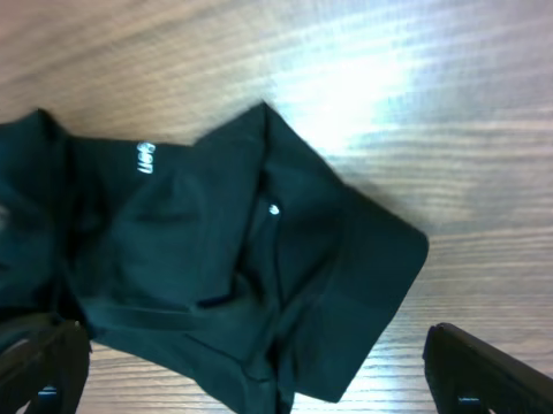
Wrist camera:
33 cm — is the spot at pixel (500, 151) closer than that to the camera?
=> Yes.
